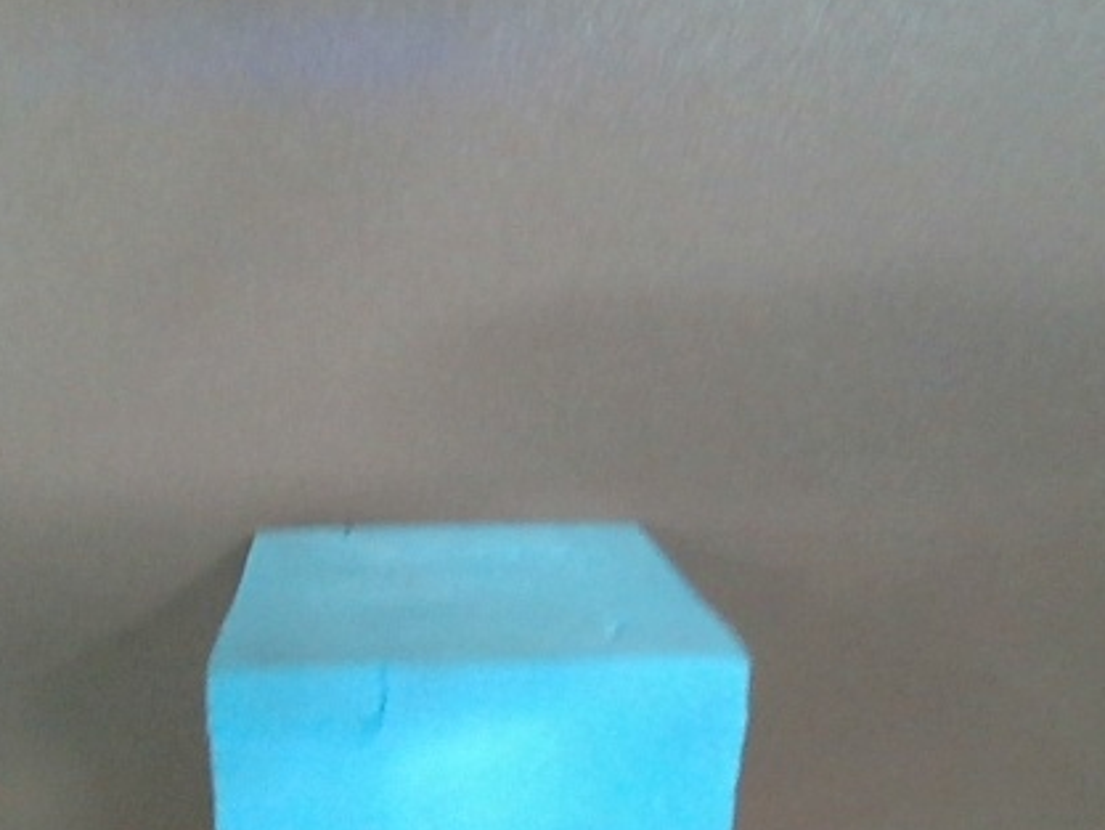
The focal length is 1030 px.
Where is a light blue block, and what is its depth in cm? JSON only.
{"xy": [475, 727], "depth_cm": 11.7}
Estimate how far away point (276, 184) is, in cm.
15.1
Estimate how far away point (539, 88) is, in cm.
15.1
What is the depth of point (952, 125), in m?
0.16
